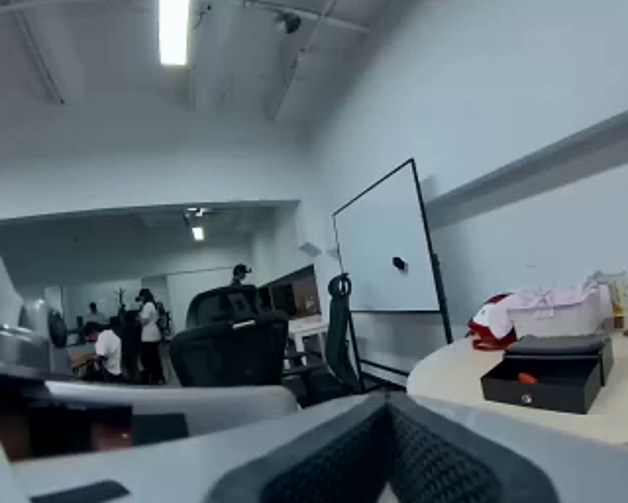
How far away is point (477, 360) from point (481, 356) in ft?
0.113

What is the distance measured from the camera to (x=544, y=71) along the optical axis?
33.97 inches

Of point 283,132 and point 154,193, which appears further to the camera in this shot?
point 283,132

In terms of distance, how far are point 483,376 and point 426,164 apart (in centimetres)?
139.9

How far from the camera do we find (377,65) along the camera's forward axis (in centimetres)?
201.7

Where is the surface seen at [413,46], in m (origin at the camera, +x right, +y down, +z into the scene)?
(0.586, -1.356, 1.622)

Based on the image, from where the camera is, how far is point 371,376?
2812 mm

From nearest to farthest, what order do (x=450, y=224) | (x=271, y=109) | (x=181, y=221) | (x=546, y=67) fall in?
(x=546, y=67) → (x=450, y=224) → (x=271, y=109) → (x=181, y=221)

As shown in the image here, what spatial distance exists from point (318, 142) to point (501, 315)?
2.843m

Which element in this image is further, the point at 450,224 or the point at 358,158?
the point at 358,158

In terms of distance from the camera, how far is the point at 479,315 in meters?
0.975

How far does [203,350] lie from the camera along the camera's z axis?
3.461 ft

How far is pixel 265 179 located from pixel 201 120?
101.0cm

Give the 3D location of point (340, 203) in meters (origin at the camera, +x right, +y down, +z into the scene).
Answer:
(0.250, -0.471, 2.860)

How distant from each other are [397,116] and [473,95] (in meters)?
0.677

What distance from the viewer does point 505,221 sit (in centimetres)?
130.5

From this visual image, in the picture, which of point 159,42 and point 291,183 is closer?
point 159,42

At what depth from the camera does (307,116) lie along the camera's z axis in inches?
136.99

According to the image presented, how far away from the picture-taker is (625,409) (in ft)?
0.960

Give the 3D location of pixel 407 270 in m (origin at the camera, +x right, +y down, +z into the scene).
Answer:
(0.559, 0.115, 1.717)

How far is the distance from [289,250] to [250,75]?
2457 mm

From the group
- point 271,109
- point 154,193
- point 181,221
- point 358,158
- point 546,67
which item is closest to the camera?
point 546,67

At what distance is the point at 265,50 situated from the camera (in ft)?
8.135
